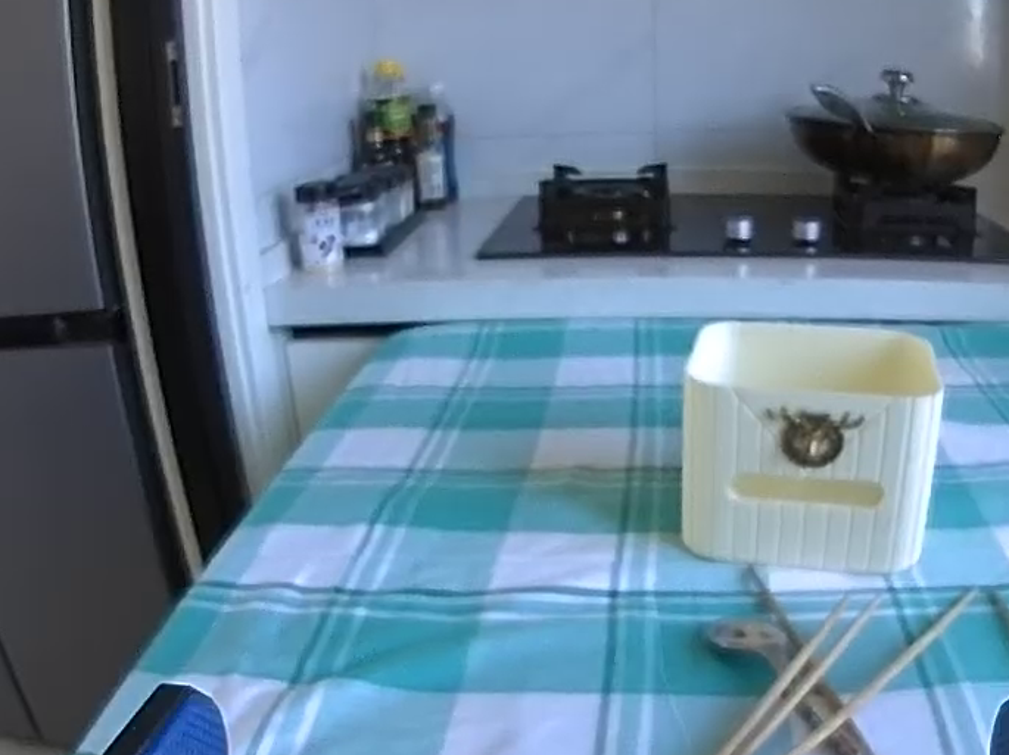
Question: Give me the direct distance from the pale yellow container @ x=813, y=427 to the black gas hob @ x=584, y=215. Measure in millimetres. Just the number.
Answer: 765

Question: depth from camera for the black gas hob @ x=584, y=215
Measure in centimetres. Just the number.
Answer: 122.3

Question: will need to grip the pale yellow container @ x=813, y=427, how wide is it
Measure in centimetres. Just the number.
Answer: 15.9

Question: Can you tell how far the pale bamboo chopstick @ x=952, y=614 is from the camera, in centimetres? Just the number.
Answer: 51.8

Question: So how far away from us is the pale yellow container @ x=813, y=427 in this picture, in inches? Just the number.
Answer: 21.1

